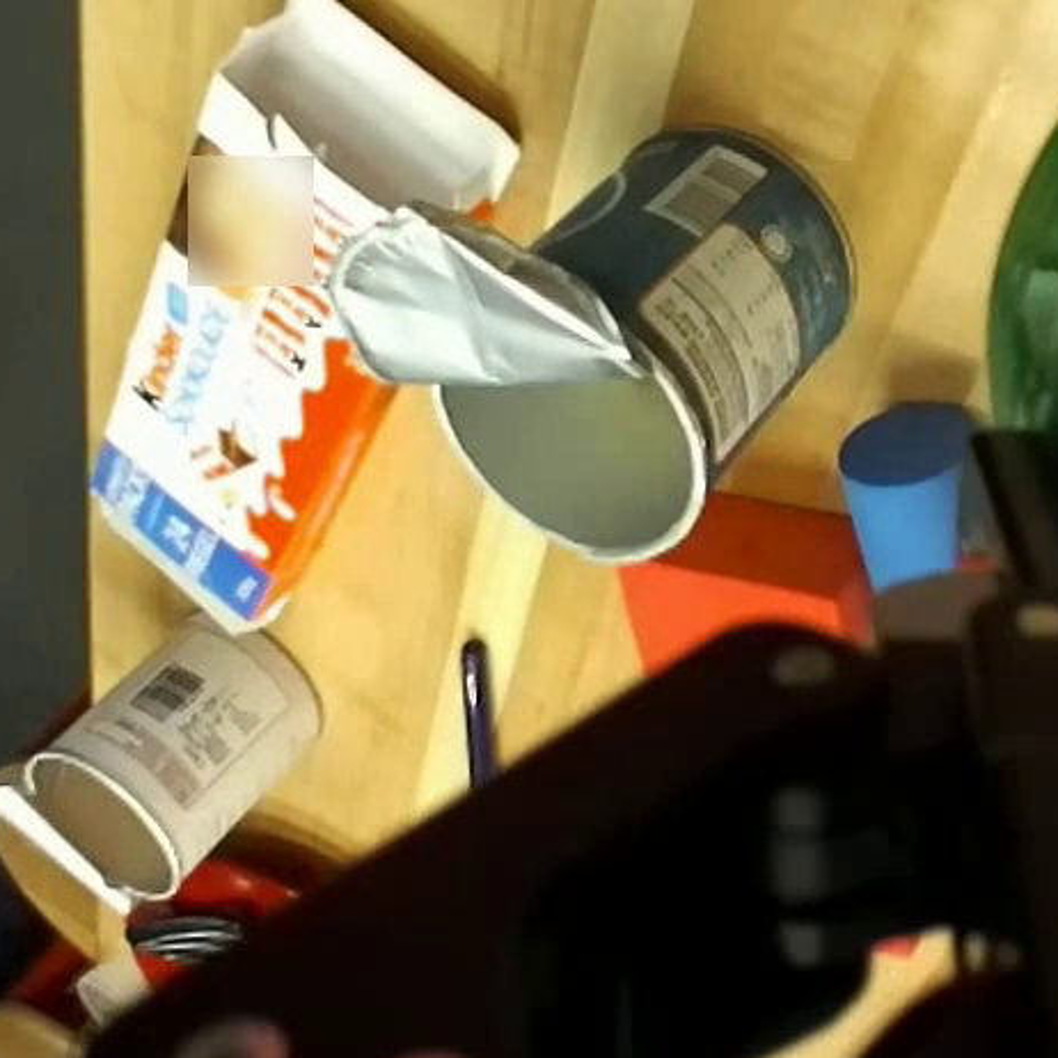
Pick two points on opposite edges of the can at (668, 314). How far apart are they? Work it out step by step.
Actual size ≈ 11.3 cm
Opposite edges: (518, 510), (787, 160)
Size in pixels = sqrt((787 - 518)^2 + (510 - 160)^2) = 441 px
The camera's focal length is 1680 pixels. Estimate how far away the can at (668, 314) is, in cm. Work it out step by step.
Distance from the camera = focal length * actual size / size in pixels = 1680 * 11.3 / 441 = 43.0 cm
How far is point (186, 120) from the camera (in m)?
0.540
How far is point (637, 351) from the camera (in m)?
0.373
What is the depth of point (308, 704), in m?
0.700
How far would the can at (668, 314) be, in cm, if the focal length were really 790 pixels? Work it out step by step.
Distance from the camera = focal length * actual size / size in pixels = 790 * 11.3 / 441 = 20.2 cm
